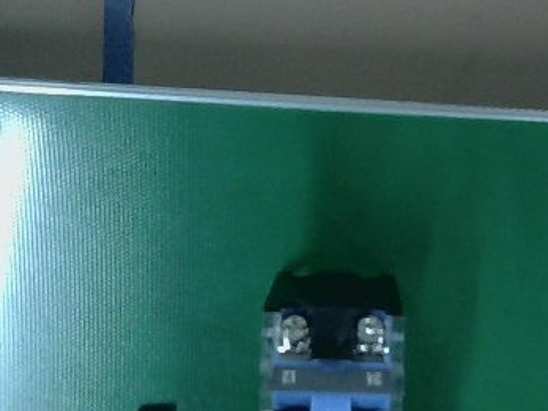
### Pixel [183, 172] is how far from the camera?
17.8 cm

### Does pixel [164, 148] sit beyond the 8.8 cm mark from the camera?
yep

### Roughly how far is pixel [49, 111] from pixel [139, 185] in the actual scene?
2.7 cm

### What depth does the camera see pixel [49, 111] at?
17.7 cm

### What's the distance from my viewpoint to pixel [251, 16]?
23.6 cm

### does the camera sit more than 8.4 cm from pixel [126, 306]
yep

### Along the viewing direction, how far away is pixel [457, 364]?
18.2 cm

